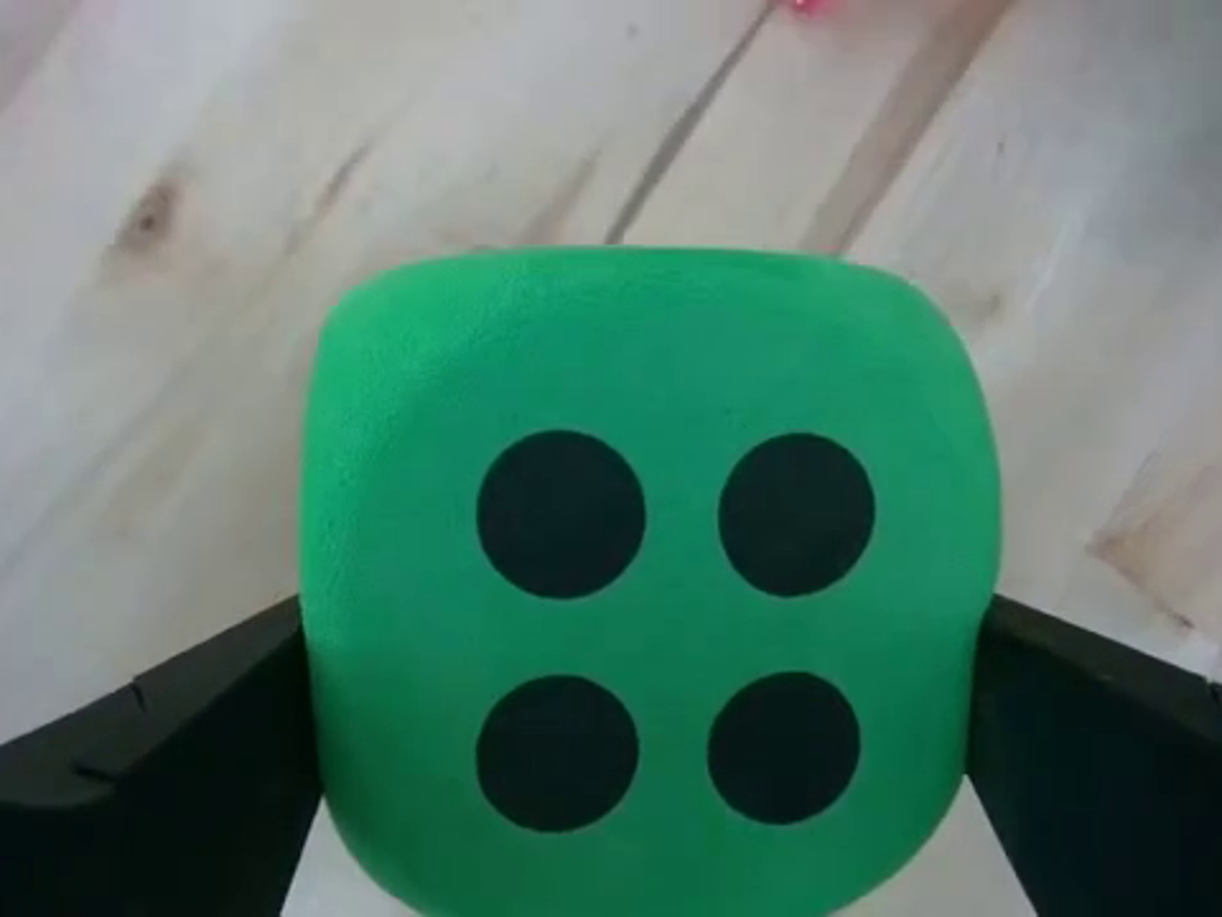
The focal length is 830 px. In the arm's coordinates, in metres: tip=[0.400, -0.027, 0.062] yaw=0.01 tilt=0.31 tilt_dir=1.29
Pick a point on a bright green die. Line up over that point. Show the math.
Bright green die: at (650, 469)
Spot straight below the gripper: (646, 609)
Error right in the picture ≈ -0.004 m
Error up in the picture ≈ 0.020 m
Picture right, in the arm's axes = (cos(yaw), sin(yaw)) = (cos(0.01), sin(0.01)) = (1.000, 0.010)
Picture up, in the arm's axes = (-sin(yaw), cos(yaw)) = (-0.010, 1.000)
Move = error right × picture right + error up × picture up = -0.004 × (1.000, 0.010) + 0.020 × (-0.010, 1.000) = (-0.004, 0.020) m
New position = tip + move = (0.400, -0.027) + (-0.004, 0.020) = (0.396, -0.007) m
Distance to move = √((-0.004)² + 0.020²) = 0.02040 m
Lined up to begin with (within 0.02 m)? 0.02040 ≥ 0.02, so no
